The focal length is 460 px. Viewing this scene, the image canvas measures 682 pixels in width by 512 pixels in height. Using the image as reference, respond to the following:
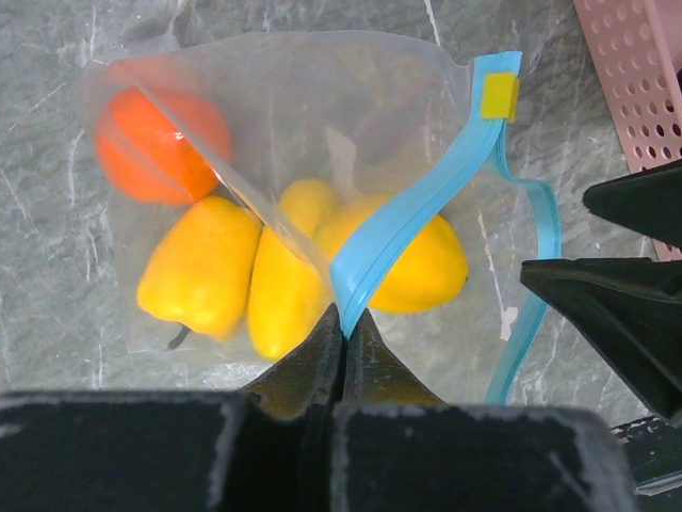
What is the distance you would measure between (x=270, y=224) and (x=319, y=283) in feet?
0.150

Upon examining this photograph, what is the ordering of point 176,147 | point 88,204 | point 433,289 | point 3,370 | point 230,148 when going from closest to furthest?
point 433,289
point 176,147
point 230,148
point 88,204
point 3,370

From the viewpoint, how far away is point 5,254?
1.128ft

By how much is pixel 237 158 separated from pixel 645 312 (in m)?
0.250

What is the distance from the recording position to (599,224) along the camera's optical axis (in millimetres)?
338

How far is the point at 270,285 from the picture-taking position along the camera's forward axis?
278 millimetres

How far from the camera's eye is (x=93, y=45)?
0.312 metres

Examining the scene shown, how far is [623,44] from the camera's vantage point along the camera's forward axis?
26.6cm

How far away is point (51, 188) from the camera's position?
333 mm

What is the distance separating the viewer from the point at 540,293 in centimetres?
19.1

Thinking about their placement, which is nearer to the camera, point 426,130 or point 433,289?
point 433,289

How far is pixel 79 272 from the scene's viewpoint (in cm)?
34.7

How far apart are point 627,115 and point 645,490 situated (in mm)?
324

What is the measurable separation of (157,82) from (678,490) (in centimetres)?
53.8

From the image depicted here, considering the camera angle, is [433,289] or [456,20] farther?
[456,20]

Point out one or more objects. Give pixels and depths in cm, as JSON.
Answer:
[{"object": "orange", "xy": [160, 144], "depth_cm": 26.8}, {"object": "zipper", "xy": [410, 217], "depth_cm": 11.6}, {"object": "bell pepper", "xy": [197, 267], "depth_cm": 27.4}, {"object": "pink basket", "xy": [629, 64], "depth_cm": 27.0}, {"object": "yellow fruit", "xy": [416, 267], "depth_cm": 23.5}, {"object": "zip-top bag", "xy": [346, 96], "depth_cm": 32.1}]

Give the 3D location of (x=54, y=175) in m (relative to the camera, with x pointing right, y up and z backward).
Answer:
(-0.198, 0.056, -0.331)

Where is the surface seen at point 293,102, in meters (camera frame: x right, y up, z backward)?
(-0.032, 0.106, -0.321)
